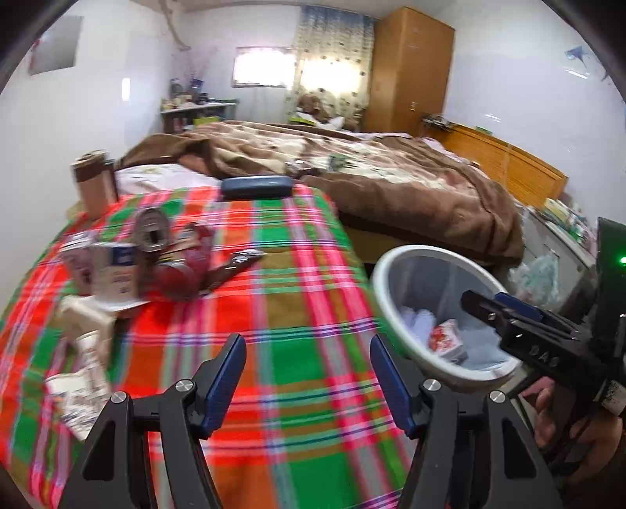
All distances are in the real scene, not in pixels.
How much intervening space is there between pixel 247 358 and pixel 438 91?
8.312 ft

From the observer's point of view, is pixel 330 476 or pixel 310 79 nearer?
pixel 330 476

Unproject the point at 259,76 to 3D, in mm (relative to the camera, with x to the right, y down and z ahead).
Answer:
(-569, -2172, 1939)

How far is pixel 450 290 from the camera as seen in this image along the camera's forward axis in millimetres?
372

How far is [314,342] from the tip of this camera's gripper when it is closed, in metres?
0.084

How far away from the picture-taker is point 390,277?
335 mm

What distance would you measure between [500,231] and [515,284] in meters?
0.228

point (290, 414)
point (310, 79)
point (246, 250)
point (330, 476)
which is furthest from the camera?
point (310, 79)

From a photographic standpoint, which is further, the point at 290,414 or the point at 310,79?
the point at 310,79

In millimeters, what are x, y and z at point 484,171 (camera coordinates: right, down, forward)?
(1184, -708, 1221)

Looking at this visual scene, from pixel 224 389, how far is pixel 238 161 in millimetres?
843

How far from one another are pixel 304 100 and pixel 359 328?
2673 mm

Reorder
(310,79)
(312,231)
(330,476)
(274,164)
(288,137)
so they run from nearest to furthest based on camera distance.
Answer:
1. (330,476)
2. (312,231)
3. (274,164)
4. (288,137)
5. (310,79)

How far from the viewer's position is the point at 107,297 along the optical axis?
0.165 m

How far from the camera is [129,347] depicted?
0.172 metres

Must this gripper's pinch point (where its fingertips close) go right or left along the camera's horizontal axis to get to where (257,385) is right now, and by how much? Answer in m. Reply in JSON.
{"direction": "left", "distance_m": 0.042}

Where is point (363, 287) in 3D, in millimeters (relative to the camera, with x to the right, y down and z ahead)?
(59, 15, 267)

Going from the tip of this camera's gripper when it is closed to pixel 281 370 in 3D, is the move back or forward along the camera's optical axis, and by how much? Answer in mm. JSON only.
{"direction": "forward", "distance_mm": 55}

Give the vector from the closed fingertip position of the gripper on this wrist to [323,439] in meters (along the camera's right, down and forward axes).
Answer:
(0.009, 0.083, 0.013)

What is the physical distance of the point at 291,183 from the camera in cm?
44.6

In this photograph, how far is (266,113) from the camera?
222.2 centimetres

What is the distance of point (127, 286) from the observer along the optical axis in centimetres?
18.5

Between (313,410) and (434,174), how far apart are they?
125.5 cm

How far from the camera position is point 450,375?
0.189 meters

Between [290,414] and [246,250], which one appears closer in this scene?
[290,414]

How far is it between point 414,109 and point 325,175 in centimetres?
168.8

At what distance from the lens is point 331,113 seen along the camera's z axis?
2.244 m
